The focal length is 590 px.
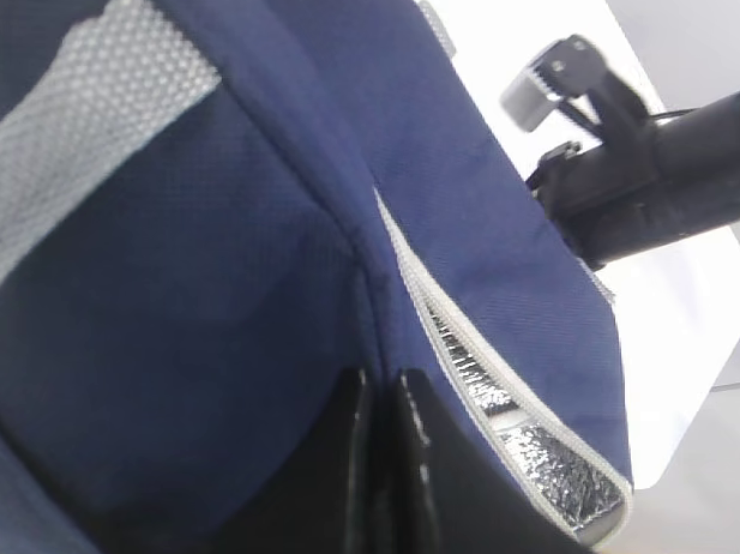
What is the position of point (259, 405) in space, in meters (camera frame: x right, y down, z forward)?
(-0.023, 0.027, 0.125)

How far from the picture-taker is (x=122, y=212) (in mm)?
111

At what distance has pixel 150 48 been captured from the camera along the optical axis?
9.8cm

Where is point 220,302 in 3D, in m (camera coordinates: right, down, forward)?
(-0.030, 0.005, 0.119)

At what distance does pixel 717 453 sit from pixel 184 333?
1090mm

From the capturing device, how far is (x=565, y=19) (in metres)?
0.657

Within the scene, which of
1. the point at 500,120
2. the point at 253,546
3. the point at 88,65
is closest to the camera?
the point at 253,546

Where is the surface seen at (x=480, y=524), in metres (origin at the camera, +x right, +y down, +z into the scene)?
(0.013, 0.028, 0.068)

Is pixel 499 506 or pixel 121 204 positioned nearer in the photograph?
pixel 499 506

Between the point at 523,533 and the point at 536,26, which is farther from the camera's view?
the point at 536,26

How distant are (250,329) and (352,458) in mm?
45

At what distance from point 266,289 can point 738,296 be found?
0.722 meters

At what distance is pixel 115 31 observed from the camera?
0.317 feet

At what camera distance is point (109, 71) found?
0.099 meters

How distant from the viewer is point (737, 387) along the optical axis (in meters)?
0.911

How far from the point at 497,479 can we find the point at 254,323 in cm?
6.0

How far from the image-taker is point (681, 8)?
689 millimetres

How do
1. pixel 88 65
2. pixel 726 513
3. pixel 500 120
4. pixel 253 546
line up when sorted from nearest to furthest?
pixel 253 546 < pixel 88 65 < pixel 500 120 < pixel 726 513

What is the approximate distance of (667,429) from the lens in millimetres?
518

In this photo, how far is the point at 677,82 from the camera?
2.383 ft

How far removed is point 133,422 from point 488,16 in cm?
54.5

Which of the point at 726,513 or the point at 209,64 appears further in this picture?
the point at 726,513
